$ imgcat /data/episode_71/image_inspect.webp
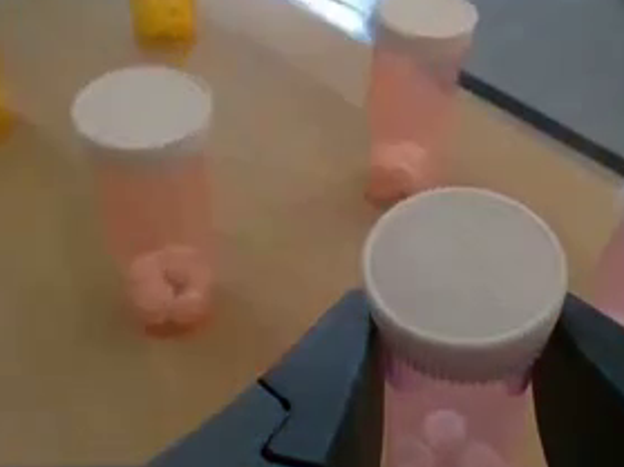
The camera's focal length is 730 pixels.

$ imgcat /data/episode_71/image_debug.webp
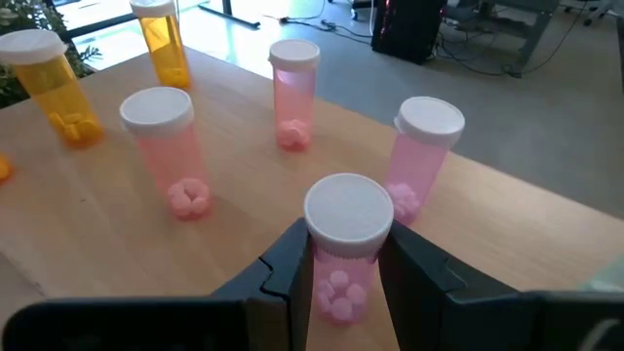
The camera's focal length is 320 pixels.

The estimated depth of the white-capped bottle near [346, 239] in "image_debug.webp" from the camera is 84 millimeters.
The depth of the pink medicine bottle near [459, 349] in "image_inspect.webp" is 84 millimeters.
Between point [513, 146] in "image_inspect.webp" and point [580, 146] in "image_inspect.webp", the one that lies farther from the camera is point [580, 146] in "image_inspect.webp".
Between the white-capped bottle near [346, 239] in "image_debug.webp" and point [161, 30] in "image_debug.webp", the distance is 205 millimeters.
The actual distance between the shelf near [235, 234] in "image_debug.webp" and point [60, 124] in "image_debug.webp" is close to 129 millimeters.
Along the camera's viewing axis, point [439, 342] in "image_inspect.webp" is 84 millimeters out.
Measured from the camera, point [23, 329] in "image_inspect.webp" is 182 millimeters away.
